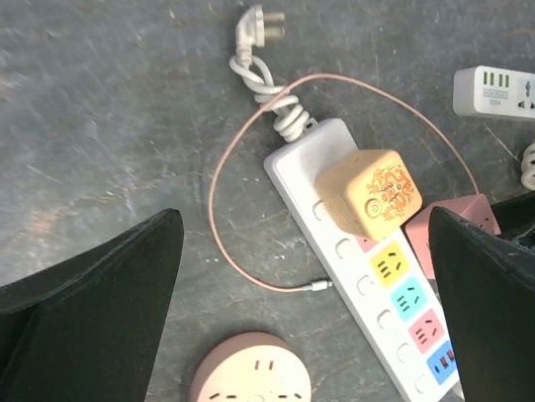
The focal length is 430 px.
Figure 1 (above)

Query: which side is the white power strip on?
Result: Right.
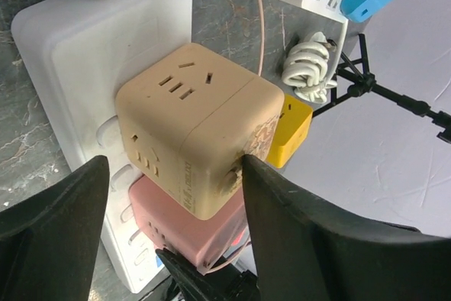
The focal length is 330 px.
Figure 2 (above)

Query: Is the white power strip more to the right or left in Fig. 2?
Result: Left.
